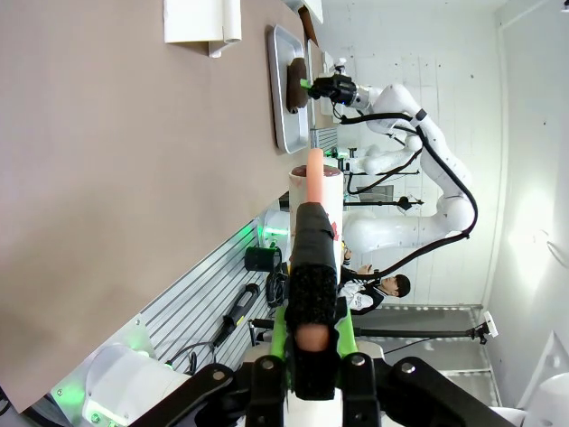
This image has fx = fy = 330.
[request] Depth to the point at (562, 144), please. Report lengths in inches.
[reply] approximately 77.0 inches
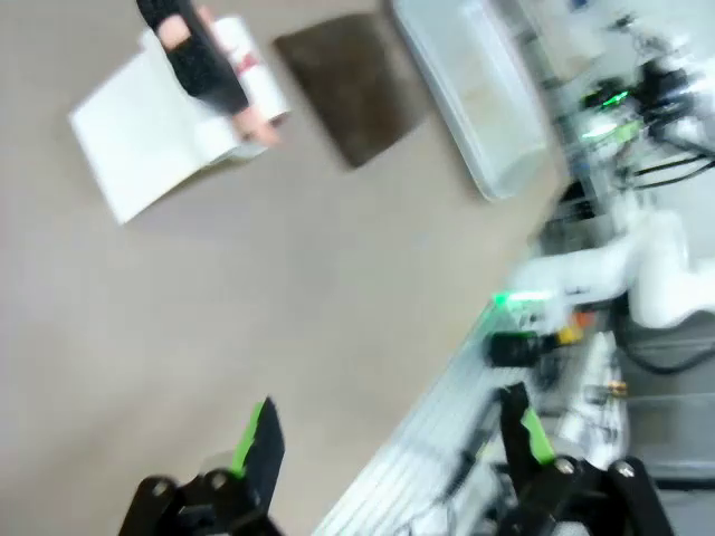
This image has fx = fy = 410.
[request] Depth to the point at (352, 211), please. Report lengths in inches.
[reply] approximately 16.9 inches
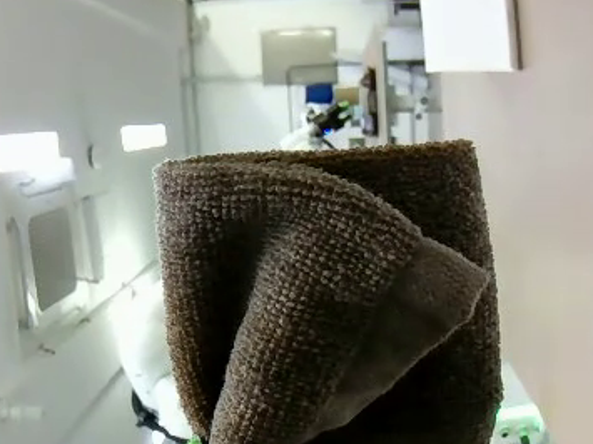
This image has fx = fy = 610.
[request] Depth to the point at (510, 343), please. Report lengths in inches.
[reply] approximately 26.4 inches
